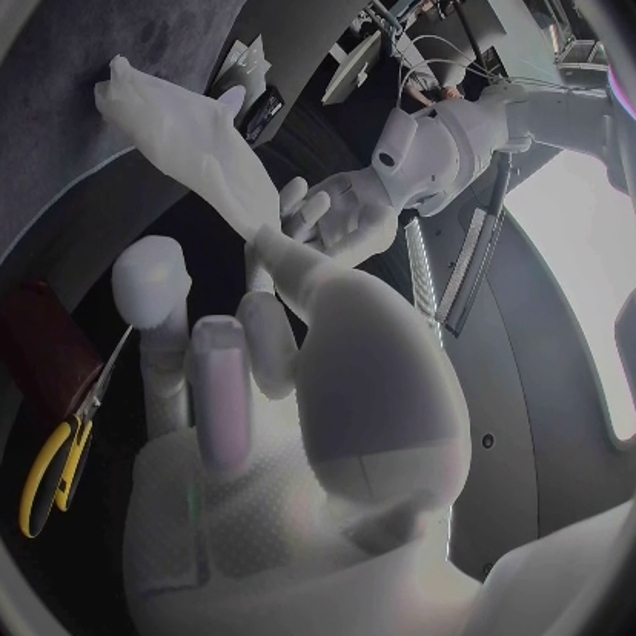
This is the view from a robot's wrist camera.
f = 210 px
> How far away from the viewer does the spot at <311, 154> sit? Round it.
1.7 m
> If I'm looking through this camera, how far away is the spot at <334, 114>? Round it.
1.8 m
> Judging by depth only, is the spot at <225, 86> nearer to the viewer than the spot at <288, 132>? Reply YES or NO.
YES
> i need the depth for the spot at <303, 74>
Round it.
0.4 m
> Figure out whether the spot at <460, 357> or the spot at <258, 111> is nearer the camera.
the spot at <258, 111>
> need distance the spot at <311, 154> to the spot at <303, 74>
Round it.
1.5 m
